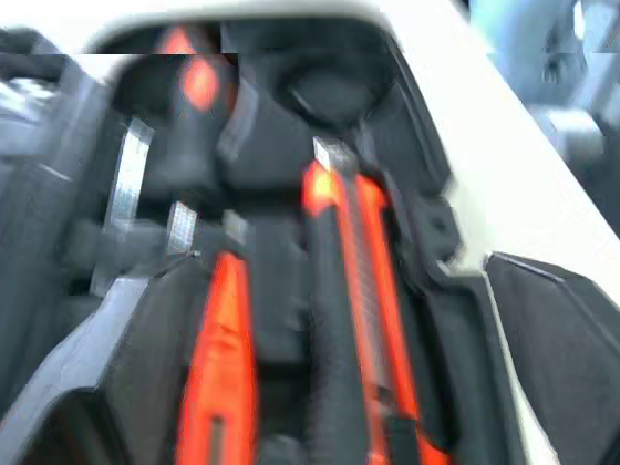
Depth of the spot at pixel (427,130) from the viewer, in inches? about 6.8 in
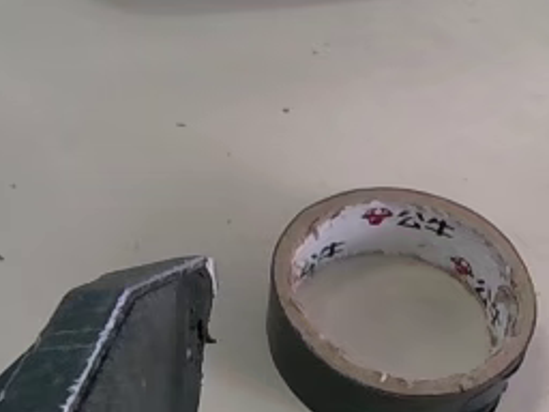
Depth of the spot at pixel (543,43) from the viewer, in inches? about 9.3 in
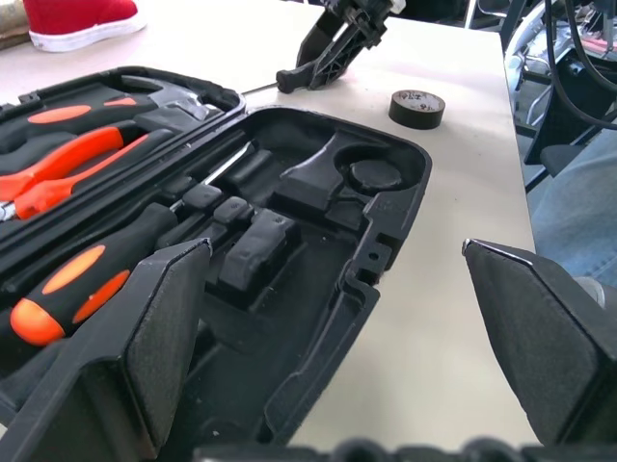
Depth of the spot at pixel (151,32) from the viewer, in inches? about 20.4 in
